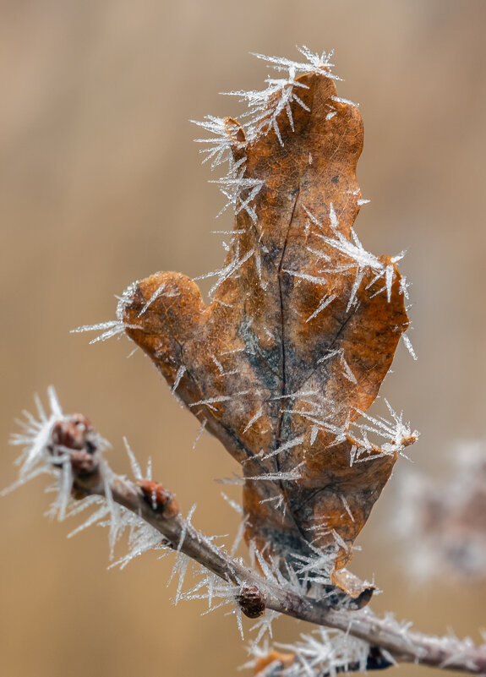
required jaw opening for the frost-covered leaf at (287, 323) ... 0.032 m.
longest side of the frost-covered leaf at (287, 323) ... 0.057 m.
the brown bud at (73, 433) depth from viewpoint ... 0.085 m.
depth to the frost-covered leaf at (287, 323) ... 0.109 m.
